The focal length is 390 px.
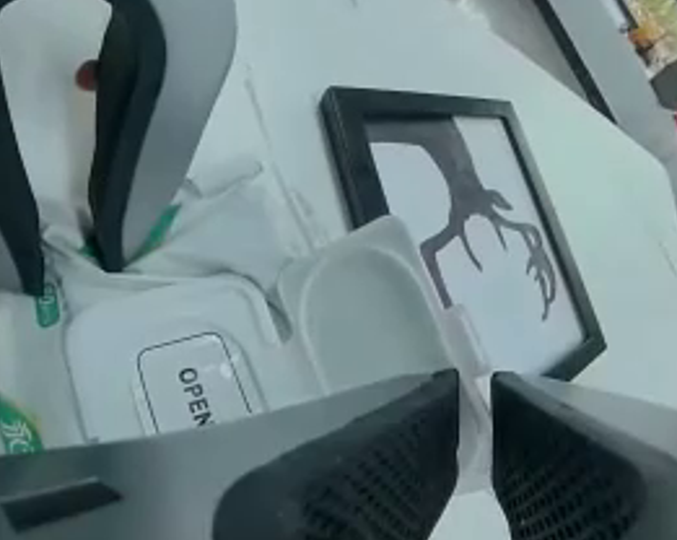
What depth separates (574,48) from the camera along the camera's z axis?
172.2cm

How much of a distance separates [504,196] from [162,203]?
7.86 inches

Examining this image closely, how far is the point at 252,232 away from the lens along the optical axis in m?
0.161

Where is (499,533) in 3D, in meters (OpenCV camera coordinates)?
(0.076, 0.151, 0.194)

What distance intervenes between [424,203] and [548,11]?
244.4cm

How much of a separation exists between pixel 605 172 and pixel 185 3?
1.233 ft

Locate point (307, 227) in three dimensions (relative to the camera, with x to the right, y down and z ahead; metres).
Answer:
(-0.015, -0.020, 0.194)

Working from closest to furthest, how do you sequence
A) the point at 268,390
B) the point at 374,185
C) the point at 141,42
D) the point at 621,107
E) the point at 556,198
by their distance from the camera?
the point at 141,42
the point at 268,390
the point at 374,185
the point at 556,198
the point at 621,107

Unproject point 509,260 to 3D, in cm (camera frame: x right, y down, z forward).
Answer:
(10.5, -0.3, 22.8)

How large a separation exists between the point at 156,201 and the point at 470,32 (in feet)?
0.932

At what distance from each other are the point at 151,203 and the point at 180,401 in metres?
0.064

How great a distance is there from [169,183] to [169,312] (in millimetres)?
44

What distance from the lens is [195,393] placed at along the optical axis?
0.140 meters

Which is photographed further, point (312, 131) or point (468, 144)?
point (468, 144)

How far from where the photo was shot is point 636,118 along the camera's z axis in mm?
1519

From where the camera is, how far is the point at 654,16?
1.458 m

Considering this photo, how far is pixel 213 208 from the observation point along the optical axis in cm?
15.6

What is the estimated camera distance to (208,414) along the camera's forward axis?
0.461 ft

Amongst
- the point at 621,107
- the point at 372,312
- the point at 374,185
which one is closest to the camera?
the point at 372,312

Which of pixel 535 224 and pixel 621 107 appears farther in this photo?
pixel 621 107

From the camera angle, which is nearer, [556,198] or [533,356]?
[533,356]

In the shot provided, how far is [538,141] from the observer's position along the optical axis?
0.278 metres

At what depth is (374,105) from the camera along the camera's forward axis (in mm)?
204
